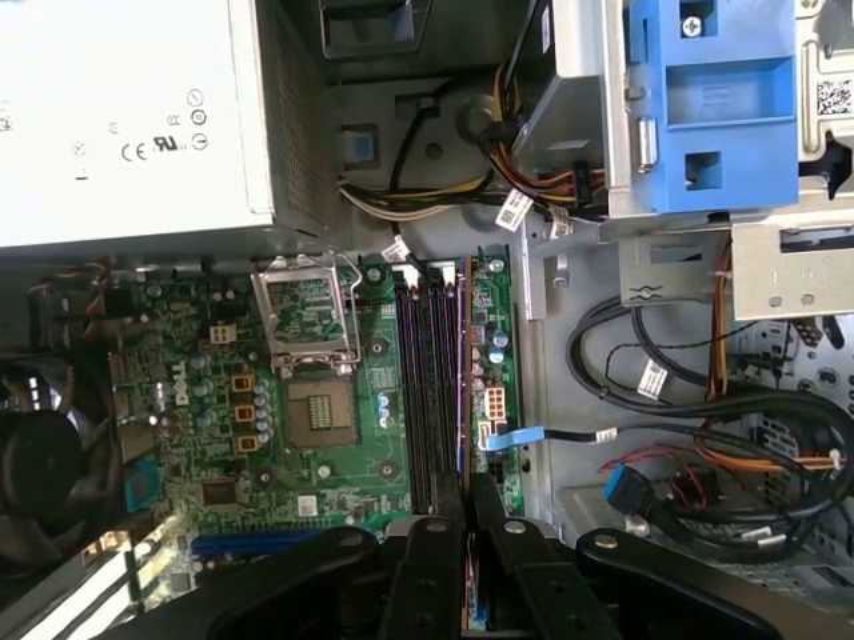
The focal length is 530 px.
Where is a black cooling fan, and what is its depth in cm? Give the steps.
Location: (60, 459)
Edges: (60, 356), (60, 559)
Span in the image = 559 − 356 = 203 px
True span ≈ 8.8 cm
Distance = focal length × true span ÷ span in the image = 530 × 8.8 ÷ 203 = 23.0 cm
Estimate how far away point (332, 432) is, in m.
0.318
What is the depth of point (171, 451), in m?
0.322
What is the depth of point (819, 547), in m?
0.250
